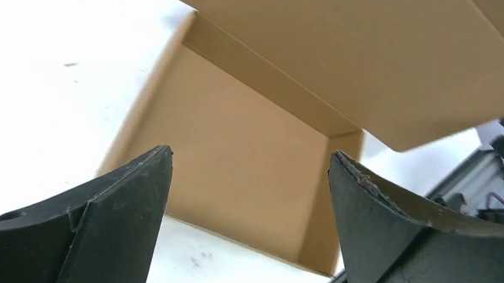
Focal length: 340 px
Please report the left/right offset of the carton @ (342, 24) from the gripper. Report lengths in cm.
Right 8 cm.
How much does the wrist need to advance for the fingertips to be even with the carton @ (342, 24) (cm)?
18 cm.
